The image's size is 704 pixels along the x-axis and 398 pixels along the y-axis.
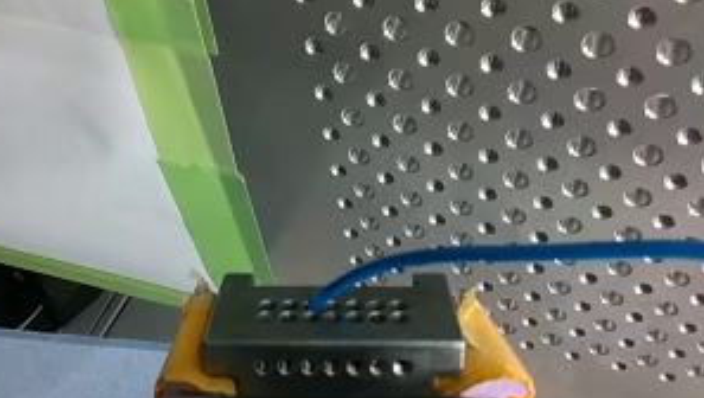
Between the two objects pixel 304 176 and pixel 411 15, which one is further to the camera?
pixel 304 176

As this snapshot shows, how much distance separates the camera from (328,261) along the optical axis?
344 millimetres

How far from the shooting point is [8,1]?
0.29 meters

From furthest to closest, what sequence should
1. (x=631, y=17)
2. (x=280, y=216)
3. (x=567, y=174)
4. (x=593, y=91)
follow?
1. (x=280, y=216)
2. (x=567, y=174)
3. (x=593, y=91)
4. (x=631, y=17)

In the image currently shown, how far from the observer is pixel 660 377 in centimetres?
32.4

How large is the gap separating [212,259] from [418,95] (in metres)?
0.18

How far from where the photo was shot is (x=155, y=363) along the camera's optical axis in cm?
44.8

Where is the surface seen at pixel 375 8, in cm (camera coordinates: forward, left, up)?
(22.7, -0.7, 6.0)

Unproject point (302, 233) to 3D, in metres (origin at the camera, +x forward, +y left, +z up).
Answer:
(0.334, 0.023, -0.016)

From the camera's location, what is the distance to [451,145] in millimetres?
260

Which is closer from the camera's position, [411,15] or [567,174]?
[411,15]

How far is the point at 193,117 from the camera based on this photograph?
0.30 metres

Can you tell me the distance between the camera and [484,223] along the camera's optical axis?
290 mm

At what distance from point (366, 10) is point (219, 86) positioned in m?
0.08

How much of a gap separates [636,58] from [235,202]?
0.615 ft

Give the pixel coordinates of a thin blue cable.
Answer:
(584, 252)

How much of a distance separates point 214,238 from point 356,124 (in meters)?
0.13

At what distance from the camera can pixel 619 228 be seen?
0.27 m
